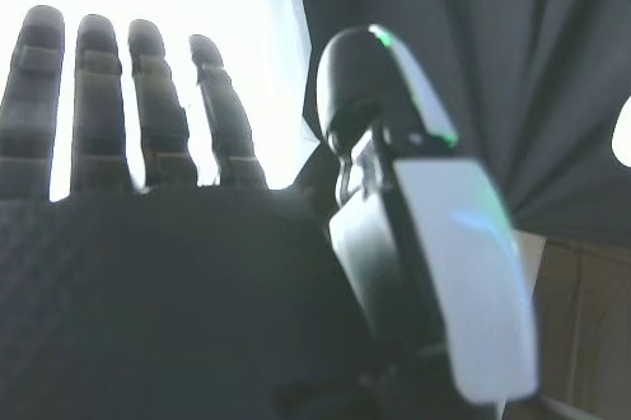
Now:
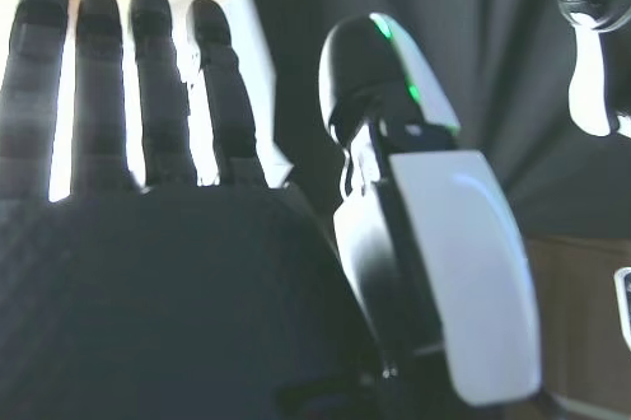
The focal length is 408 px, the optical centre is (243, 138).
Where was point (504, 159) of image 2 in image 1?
[541, 159]
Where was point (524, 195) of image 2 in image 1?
[556, 198]
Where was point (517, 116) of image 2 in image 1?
[561, 114]
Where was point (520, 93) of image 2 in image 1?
[568, 90]
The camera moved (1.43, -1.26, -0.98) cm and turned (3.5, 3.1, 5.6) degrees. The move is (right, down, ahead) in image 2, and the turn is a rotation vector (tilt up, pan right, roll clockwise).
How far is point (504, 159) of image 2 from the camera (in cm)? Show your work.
Same point in image 1: (541, 159)
Lens distortion: too large to triangulate
Depth ~ 90.3 cm
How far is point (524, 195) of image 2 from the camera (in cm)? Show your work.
Same point in image 1: (556, 198)
Lens distortion: too large to triangulate
Depth ~ 94.5 cm
